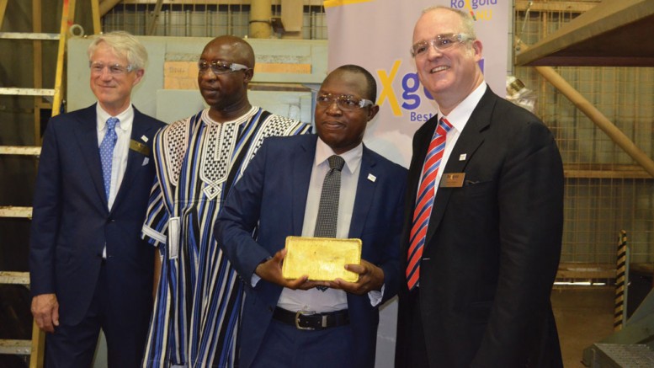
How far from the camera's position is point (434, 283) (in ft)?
6.58

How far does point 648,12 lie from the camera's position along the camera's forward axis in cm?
245

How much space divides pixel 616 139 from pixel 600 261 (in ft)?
5.62

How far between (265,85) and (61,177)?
1631 mm

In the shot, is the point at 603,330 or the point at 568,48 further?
the point at 603,330

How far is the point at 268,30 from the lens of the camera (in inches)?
296

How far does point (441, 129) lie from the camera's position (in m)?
2.19

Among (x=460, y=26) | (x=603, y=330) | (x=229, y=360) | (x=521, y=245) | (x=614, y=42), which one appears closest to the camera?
(x=521, y=245)

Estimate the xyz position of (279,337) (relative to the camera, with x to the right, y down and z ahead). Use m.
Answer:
(-0.17, 0.55, 2.33)

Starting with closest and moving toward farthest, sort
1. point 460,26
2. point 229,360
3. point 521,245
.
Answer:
point 521,245, point 460,26, point 229,360

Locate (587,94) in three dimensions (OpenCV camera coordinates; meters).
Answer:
(3.53, -1.21, 8.80)

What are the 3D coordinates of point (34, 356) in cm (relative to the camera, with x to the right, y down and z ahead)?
(-165, 98, 367)

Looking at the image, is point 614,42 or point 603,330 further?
point 603,330

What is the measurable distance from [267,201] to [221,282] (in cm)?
47

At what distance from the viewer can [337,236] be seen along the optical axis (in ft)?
7.77

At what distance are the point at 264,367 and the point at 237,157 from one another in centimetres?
88

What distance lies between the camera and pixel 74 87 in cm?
470

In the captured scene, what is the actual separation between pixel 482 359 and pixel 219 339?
121 cm

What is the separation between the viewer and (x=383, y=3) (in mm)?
3311

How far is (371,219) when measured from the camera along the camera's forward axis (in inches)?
93.4

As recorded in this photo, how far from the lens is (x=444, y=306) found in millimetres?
1972

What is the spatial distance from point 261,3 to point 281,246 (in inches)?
218

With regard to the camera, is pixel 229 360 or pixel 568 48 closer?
pixel 229 360
